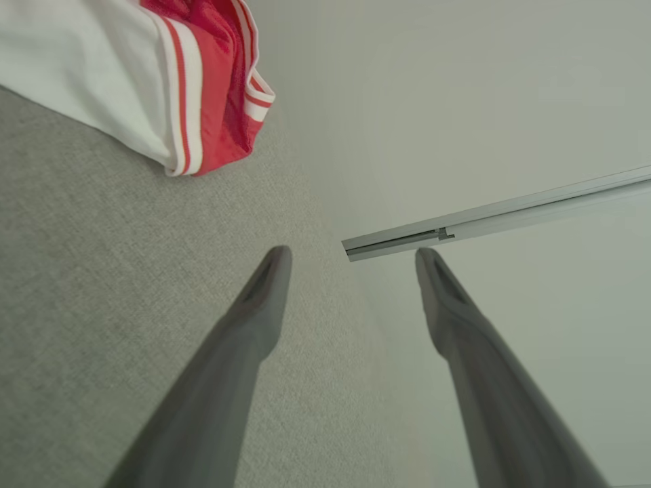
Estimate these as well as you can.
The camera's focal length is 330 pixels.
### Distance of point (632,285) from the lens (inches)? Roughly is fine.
Its depth is about 26 in.

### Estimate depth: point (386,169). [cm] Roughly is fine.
It's about 69 cm away.

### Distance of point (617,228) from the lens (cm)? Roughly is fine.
That's 61 cm.

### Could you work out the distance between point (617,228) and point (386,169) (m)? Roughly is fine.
Around 0.49 m.

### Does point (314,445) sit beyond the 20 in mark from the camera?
no

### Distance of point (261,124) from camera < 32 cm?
yes

